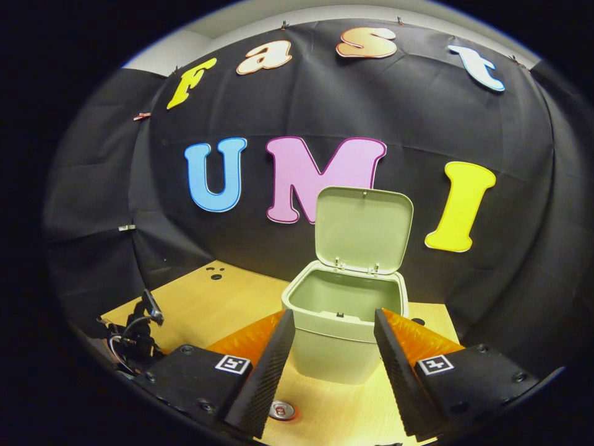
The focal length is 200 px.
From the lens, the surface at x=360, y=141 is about 46.0 centimetres away.
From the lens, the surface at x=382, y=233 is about 35.9 centimetres away.
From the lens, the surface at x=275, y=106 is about 51.6 centimetres away.
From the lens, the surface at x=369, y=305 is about 42.5 centimetres away.
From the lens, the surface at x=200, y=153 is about 64.6 centimetres away.
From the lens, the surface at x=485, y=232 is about 37.6 centimetres away.
